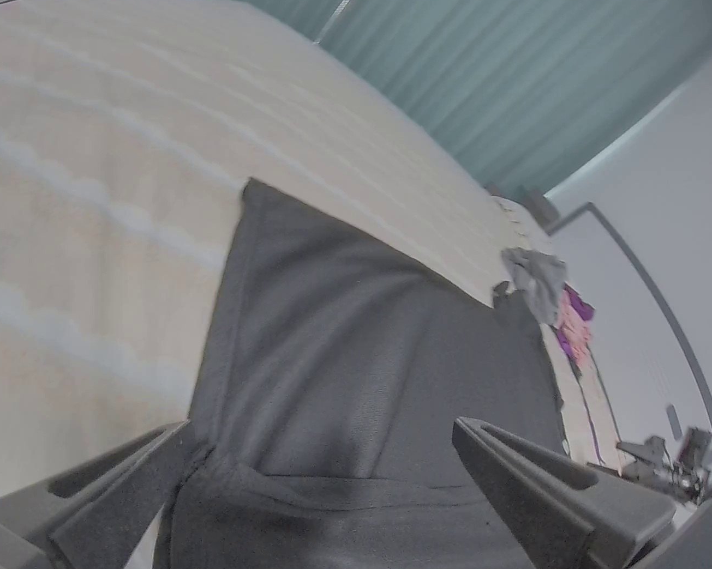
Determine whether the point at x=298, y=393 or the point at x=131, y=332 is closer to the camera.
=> Should be the point at x=131, y=332.
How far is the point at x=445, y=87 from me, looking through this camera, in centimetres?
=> That's 132.9 cm.
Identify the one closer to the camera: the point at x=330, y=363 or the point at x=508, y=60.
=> The point at x=330, y=363 is closest.
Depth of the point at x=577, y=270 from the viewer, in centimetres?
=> Around 137.4 cm.
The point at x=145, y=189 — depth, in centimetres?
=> That's 14.1 cm.
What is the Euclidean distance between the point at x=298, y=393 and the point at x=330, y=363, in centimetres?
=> I'd say 3.0 cm.
